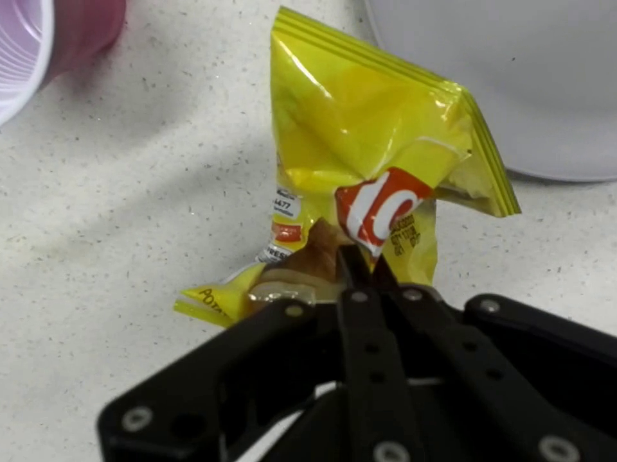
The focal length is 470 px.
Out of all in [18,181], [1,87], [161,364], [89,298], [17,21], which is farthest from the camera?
[161,364]

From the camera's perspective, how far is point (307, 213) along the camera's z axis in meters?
0.158

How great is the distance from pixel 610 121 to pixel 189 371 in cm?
27.1

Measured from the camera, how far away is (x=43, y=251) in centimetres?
29.7

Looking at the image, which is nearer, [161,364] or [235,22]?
[235,22]

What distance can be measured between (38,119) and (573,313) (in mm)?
358

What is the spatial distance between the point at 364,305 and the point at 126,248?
224mm

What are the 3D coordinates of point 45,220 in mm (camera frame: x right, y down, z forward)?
(-168, -7, 287)

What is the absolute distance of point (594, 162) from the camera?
0.897ft

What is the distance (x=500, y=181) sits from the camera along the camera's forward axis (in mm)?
164

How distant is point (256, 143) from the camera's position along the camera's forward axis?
27.0 cm

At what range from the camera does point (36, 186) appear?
10.93 inches

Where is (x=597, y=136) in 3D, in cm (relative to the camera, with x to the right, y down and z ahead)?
(15.9, -5.2, 27.1)

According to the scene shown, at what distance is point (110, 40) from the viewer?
233mm

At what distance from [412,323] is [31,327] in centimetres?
30.9

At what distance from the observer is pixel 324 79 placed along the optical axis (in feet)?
0.475

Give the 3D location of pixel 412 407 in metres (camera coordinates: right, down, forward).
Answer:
(0.017, 0.029, 0.079)

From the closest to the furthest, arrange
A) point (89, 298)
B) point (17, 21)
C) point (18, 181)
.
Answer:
point (17, 21), point (18, 181), point (89, 298)

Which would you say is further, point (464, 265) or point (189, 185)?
point (464, 265)

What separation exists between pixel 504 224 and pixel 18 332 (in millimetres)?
338

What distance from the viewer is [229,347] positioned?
0.103 meters

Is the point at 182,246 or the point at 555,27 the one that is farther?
the point at 182,246

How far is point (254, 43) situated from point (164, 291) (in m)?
0.170
